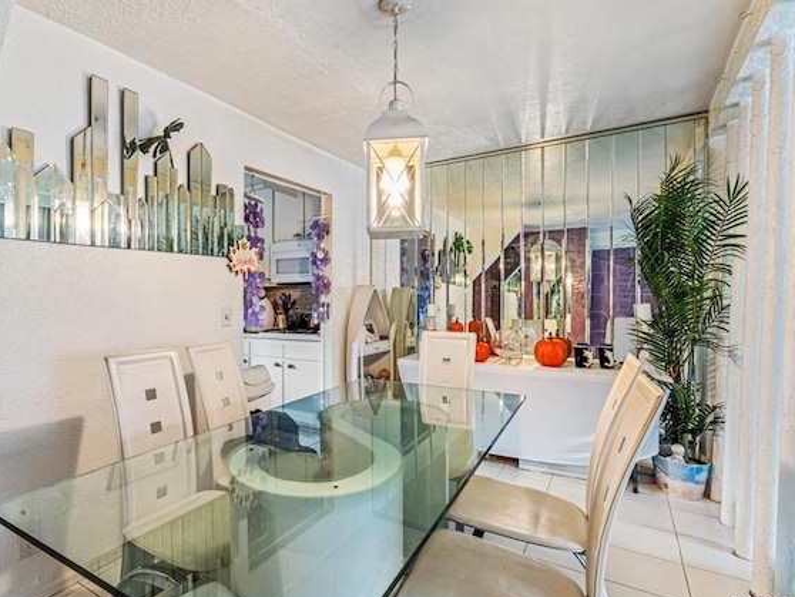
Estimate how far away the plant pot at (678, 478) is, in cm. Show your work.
Edges: (653, 467), (709, 476)
Actual size ≈ 35.4 cm
Apparent size = √((709 − 653)² + (476 − 467)²) = 57 px
Focal length ≈ 440 px
Distance from the camera = focal length × actual size ÷ apparent size = 440 × 35.4 ÷ 57 = 273.3 cm
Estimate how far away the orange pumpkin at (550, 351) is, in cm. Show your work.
Edges: (533, 351), (568, 351)
Actual size ≈ 26.5 cm
Apparent size = 568 − 533 = 35 px
Distance from the camera = focal length × actual size ÷ apparent size = 440 × 26.5 ÷ 35 = 333.1 cm
